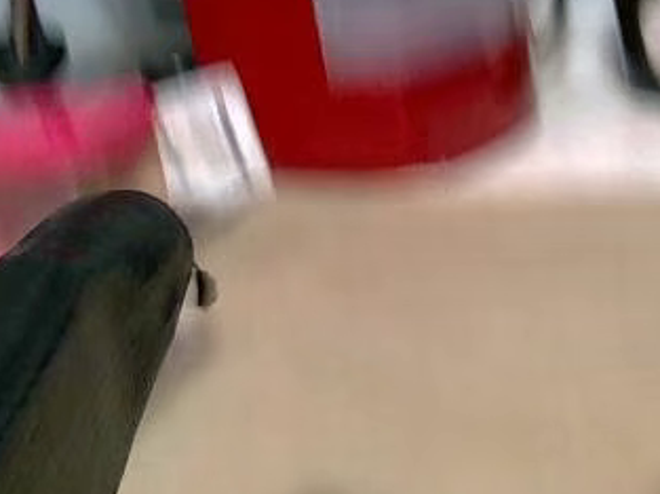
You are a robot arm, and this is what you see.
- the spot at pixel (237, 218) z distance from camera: 36cm
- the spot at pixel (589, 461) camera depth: 19cm
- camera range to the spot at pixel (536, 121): 43cm
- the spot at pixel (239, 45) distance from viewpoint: 39cm
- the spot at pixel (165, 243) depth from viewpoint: 10cm
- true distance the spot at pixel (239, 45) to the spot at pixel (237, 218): 8cm
